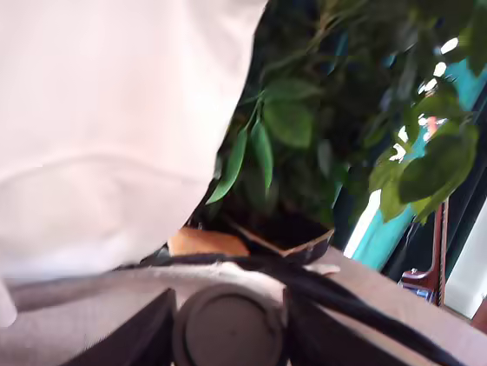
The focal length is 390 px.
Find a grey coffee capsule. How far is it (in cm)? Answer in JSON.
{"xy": [231, 342], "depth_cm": 11.0}
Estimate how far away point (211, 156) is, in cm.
30.2
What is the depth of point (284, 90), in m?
0.35
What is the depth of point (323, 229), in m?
0.48
